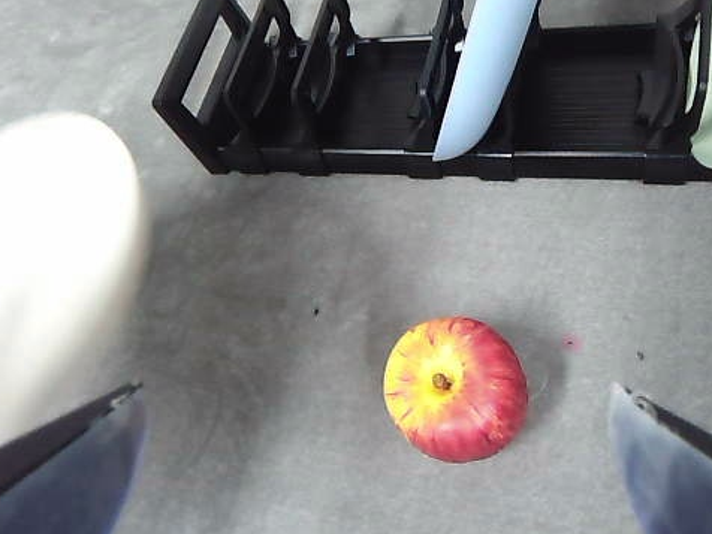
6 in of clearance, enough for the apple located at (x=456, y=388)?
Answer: yes
